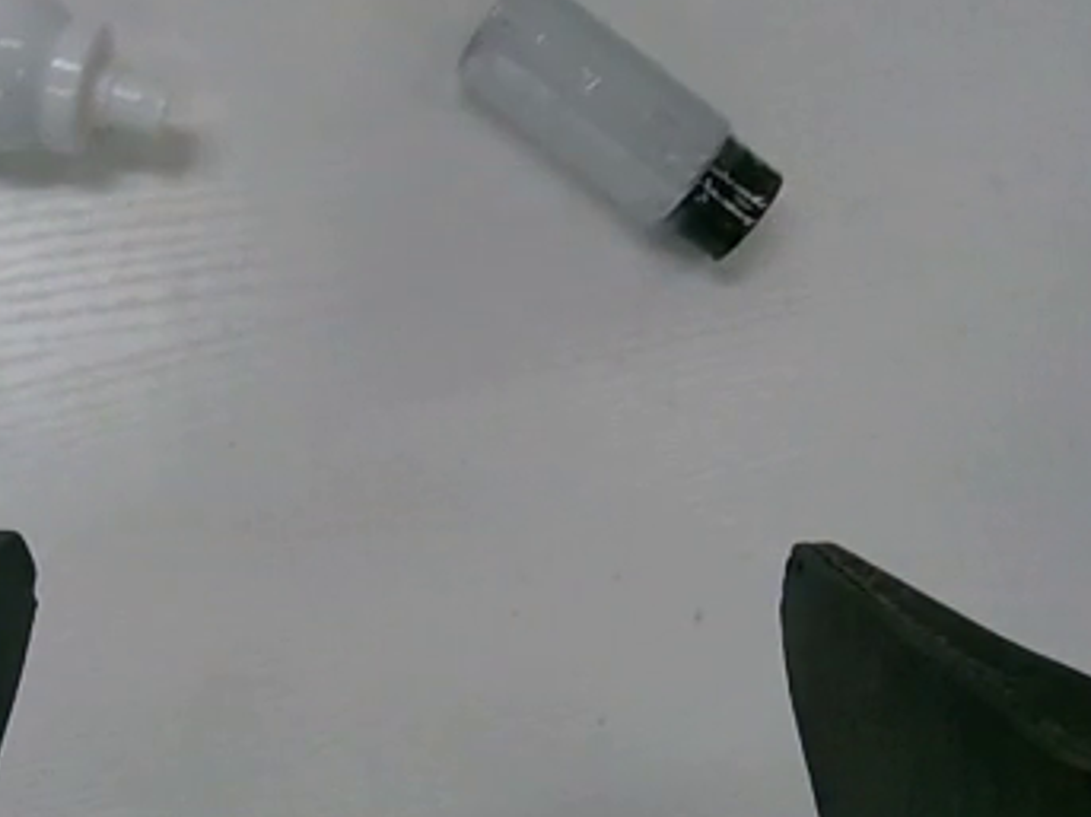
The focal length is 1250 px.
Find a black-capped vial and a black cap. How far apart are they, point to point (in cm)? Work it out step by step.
Black-capped vial: pixel (545, 68), depth ~ 32.6 cm
Black cap: pixel (736, 185), depth ~ 32.9 cm
Difference across the image ~ 5.9 cm
Depth difference = 32.9 - 32.6 = 0.3 cm
Total distance = sqrt(difference across the image**2 + depth difference**2) = sqrt(5.9**2 + 0.3**2) = 5.9 cm
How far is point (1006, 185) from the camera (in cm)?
37.4
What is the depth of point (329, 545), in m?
0.330
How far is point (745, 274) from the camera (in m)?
0.357
